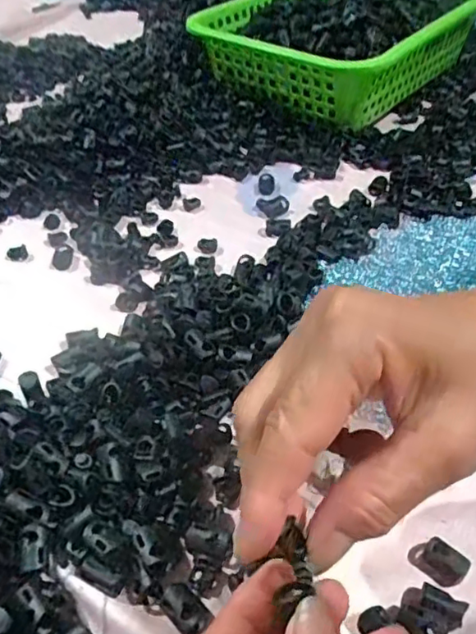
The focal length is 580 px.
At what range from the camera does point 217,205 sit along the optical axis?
0.492 meters

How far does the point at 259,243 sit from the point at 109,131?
191 mm

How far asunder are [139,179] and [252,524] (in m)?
0.386

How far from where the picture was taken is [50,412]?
0.313 metres

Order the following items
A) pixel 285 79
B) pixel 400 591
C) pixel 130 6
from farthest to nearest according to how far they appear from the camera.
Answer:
pixel 130 6 → pixel 285 79 → pixel 400 591

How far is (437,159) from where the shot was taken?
0.512 meters

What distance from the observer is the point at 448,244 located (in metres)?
0.399

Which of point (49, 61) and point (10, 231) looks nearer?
point (10, 231)

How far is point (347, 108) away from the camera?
1.724 ft

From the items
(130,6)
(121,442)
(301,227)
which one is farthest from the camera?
(130,6)

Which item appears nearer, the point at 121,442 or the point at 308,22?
the point at 121,442

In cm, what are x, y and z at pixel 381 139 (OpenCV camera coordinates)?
(13.4, -16.4, 54.2)

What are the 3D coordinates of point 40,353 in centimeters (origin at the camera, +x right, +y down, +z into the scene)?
(-12.1, 2.3, 36.7)

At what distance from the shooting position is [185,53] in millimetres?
598

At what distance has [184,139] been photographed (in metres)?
0.541

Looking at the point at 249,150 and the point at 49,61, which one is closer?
the point at 249,150

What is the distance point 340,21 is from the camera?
0.570 m

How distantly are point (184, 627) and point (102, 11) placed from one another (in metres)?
0.886

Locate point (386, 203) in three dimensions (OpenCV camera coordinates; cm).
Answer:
(11.8, -8.9, 46.1)

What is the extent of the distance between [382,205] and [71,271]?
9.57 inches

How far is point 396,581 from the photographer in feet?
0.827

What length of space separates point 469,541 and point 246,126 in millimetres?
424

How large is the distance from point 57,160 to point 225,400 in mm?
301
